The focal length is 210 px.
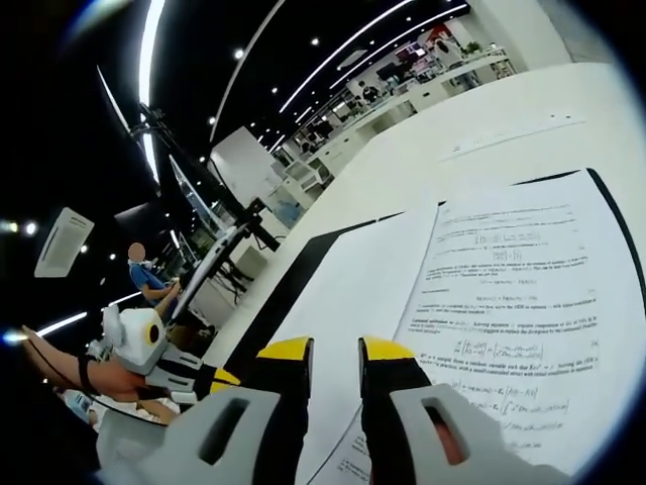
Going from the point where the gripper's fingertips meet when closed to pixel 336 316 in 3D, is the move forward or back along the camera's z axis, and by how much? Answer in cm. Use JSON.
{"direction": "forward", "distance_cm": 8.5}

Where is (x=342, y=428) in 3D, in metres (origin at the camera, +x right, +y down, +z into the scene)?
(0.008, 0.123, 0.107)

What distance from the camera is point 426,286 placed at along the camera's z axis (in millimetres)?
156

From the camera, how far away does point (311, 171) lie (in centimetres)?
305.6

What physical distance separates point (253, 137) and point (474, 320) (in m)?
5.207

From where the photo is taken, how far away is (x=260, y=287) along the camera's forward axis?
1.504 ft

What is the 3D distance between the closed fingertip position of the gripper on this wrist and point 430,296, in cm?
7.8

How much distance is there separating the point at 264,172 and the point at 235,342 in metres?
4.416

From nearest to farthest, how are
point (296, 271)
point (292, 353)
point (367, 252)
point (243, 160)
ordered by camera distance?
point (292, 353), point (367, 252), point (296, 271), point (243, 160)

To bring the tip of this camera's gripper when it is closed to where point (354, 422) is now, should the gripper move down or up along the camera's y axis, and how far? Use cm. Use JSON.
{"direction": "down", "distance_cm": 5.4}

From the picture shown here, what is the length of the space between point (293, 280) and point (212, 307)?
1.492 m

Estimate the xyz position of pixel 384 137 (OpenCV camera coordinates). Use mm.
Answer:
(213, -439, 759)

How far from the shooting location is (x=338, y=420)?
0.114m

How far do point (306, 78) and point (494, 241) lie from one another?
5.675 metres

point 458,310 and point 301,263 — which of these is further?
point 301,263

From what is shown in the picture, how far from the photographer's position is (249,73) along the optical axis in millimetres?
2752

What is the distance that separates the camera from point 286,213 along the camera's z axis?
3.946 metres

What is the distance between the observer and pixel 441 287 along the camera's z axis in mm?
144

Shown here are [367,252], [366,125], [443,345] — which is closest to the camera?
[443,345]

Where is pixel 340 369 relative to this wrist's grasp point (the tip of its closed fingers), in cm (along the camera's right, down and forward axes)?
(0.4, 3.6, 2.8)

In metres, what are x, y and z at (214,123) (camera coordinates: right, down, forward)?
(-2.230, -2.374, 3.149)

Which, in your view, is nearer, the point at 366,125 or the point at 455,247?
the point at 455,247

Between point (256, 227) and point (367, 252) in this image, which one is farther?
point (256, 227)

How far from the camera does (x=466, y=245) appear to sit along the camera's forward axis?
15.1 centimetres

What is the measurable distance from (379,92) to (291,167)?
3.220 m

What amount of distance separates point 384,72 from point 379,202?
18.313 ft

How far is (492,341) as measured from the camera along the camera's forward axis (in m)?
0.088
